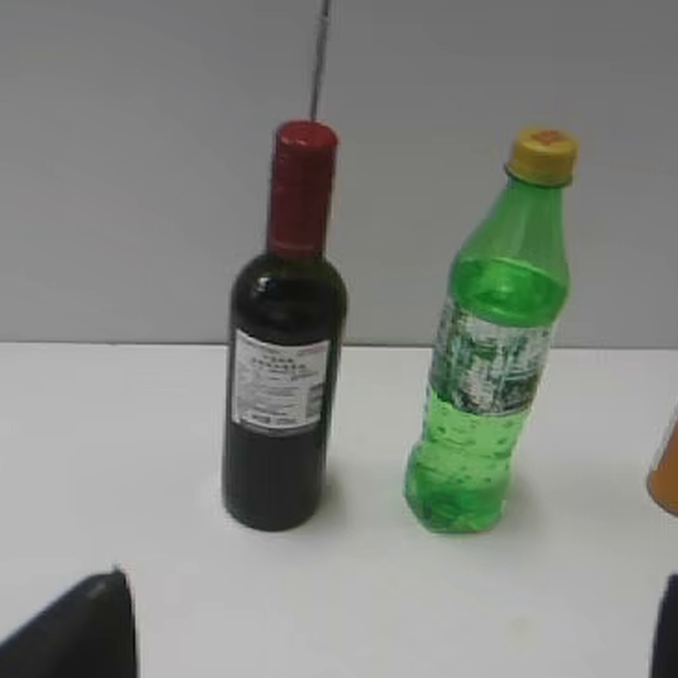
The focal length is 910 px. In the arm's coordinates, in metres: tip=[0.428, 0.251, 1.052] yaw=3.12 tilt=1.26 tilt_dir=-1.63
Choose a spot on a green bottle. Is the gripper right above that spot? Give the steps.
Green bottle: pixel (510, 273)
Going straight down, the gripper lands: below the image
Gap right in the image ≈ 0.078 m
Gap up in the image ≈ 0.306 m
Image right, in the arm's axes = (cos(yaw), sin(yaw)) = (cos(3.12), sin(3.12)) = (-1.000, 0.022)
Image up, in the arm's axes = (-sin(yaw), cos(yaw)) = (-0.022, -1.000)
Move = gap right × image right + gap up × image up = 0.078 × (-1.000, 0.022) + 0.306 × (-0.022, -1.000) = (-0.085, -0.304) m
New position = tip + move = (0.428, 0.251) + (-0.085, -0.304) = (0.343, -0.053) m
Distance to move = √((-0.085)² + (-0.304)²) = 0.316 m
Lined up (within 0.02 m)? 0.316 ≥ 0.02, so no
